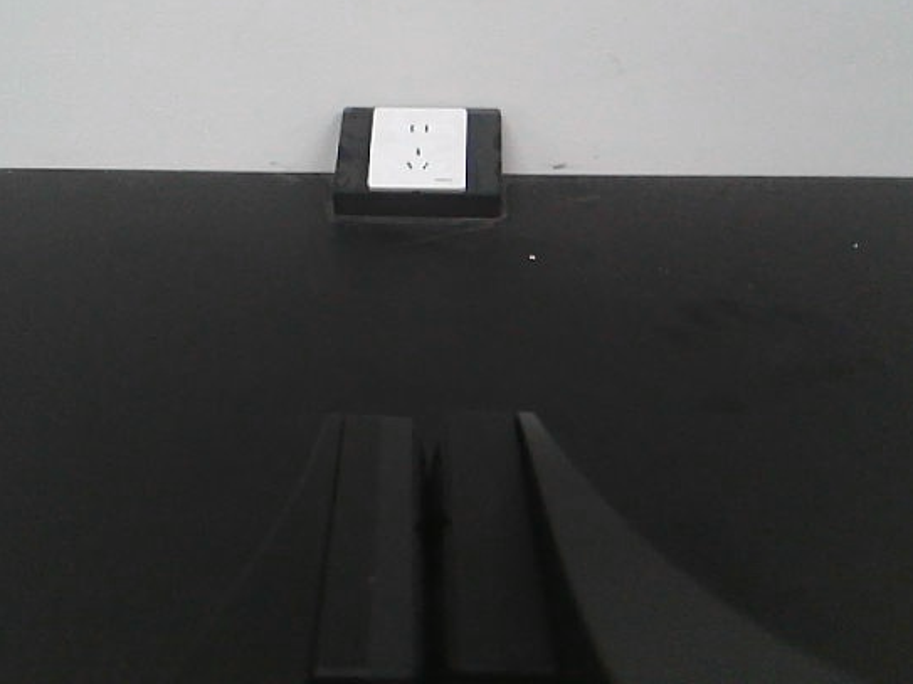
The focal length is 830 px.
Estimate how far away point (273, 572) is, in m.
0.085
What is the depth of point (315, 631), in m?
0.074
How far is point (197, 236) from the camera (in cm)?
71.2
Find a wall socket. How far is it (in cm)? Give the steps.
Pixel: (416, 142)
Endpoints: (370, 149), (466, 149)
Span in the image = 466 − 370 = 96 px
True span ≈ 8.5 cm
Depth = focal length × true span ÷ span in the image = 830 × 8.5 ÷ 96 = 73.5 cm
